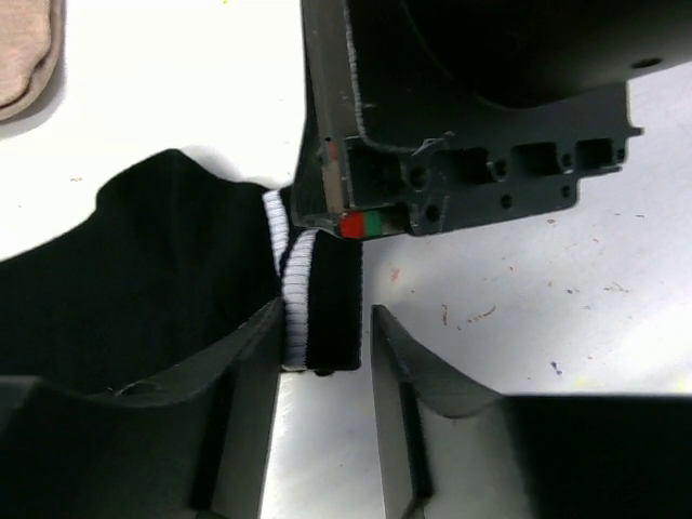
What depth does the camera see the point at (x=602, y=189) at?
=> 18.8 cm.
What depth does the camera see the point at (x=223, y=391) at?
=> 7.6 cm.
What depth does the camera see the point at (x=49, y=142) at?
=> 19.1 cm.
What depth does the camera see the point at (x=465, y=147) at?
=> 7.6 cm.
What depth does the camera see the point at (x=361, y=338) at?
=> 16.8 cm.
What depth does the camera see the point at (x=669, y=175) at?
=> 18.8 cm.
